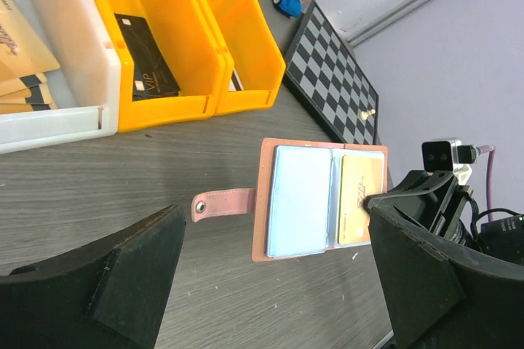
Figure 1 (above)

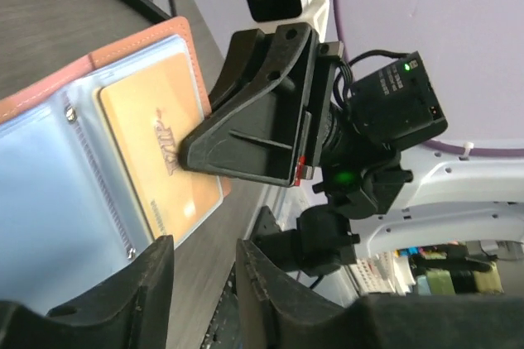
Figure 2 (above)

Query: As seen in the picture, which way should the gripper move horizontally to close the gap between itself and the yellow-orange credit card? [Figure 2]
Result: Left
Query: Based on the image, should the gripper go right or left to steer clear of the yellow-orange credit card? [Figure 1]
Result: Left
